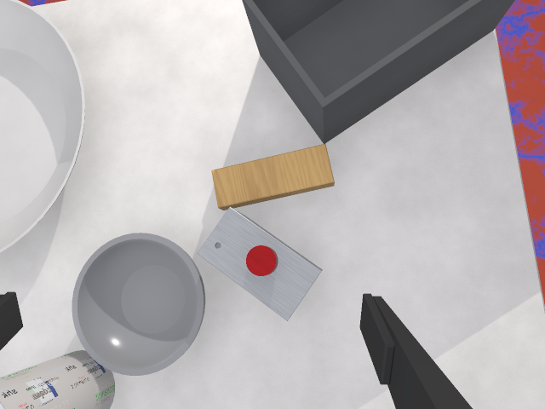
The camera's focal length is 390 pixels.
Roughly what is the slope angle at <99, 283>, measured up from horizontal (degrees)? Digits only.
53
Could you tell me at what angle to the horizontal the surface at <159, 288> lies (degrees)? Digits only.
0
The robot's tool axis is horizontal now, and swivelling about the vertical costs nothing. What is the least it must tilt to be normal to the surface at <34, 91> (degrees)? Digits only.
90
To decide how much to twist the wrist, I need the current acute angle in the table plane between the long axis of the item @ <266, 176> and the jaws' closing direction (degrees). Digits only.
12
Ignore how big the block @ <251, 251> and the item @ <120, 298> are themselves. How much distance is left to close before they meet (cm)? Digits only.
1.3
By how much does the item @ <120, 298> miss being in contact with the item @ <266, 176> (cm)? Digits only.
4.6
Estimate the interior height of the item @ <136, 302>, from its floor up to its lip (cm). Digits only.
3.2
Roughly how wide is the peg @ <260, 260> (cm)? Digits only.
2.2
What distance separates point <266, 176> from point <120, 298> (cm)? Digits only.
17.5
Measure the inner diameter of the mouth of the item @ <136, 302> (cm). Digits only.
10.6
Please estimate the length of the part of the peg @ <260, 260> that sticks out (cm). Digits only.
1.2
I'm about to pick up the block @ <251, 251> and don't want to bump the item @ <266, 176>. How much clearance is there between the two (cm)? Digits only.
0.8
